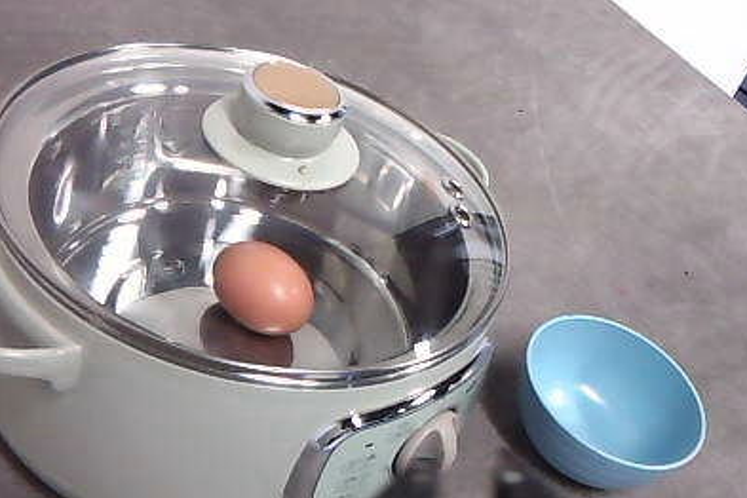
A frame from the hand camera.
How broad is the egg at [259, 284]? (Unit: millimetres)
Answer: Something like 50 mm.
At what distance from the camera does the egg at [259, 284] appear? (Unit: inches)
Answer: Looks like 17.2 in.
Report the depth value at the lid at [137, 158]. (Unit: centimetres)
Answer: About 44.8 cm.
